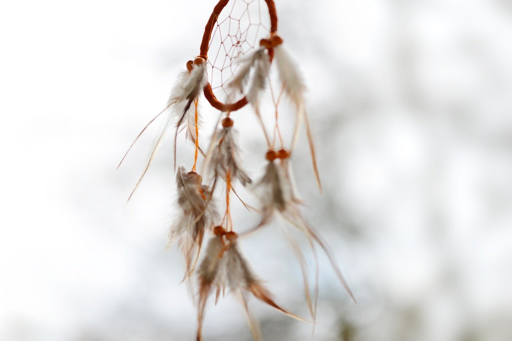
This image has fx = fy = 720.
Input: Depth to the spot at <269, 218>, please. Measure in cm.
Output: About 45.5 centimetres.
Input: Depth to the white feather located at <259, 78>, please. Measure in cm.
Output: About 47.1 centimetres.
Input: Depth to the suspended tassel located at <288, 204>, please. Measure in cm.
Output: About 45.6 centimetres.
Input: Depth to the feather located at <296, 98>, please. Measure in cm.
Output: About 46.6 centimetres.
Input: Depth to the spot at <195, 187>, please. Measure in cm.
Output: About 50.3 centimetres.
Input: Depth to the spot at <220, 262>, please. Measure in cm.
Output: About 47.8 centimetres.
